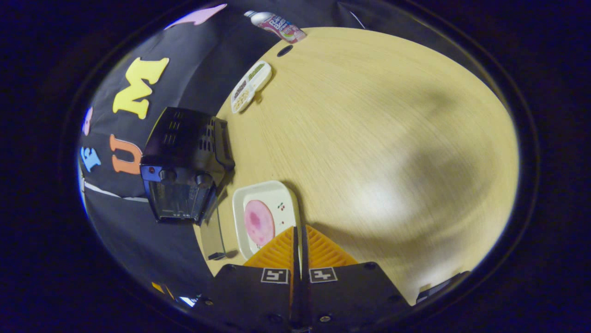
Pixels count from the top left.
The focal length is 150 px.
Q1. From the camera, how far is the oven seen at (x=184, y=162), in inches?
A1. 8.3 in

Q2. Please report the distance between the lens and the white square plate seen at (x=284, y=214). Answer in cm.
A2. 17.4 cm

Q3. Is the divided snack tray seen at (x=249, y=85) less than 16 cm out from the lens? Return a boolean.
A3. False

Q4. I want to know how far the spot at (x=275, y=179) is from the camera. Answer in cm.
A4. 20.4 cm

